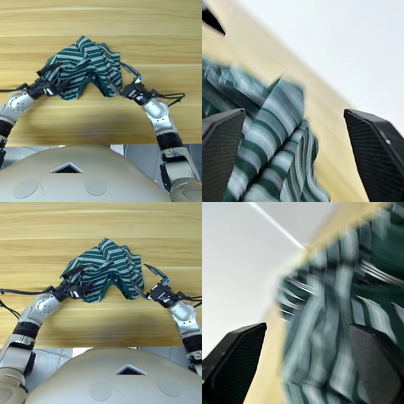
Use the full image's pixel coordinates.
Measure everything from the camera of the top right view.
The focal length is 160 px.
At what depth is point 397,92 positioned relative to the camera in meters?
0.626

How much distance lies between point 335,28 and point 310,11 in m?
0.131

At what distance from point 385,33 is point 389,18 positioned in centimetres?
5.0

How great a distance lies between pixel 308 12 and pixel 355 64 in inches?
11.81

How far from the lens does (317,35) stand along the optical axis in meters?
0.719

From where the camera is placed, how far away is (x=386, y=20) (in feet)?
2.048

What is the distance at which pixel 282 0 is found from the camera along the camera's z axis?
72.2 centimetres

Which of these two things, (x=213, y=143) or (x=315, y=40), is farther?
(x=315, y=40)

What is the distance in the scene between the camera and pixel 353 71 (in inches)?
27.15

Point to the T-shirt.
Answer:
(277, 135)

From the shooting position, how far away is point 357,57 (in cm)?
67.7

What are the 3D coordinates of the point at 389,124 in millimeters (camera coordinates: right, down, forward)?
(36, 10, 75)

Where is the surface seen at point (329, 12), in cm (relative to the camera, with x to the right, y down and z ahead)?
(10.5, -36.1, 68.3)

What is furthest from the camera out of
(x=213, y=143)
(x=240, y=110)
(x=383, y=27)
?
(x=383, y=27)

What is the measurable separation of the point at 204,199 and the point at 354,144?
0.075 m

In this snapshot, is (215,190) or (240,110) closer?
(215,190)

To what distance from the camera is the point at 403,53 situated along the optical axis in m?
0.611

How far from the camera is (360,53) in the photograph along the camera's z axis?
26.51 inches
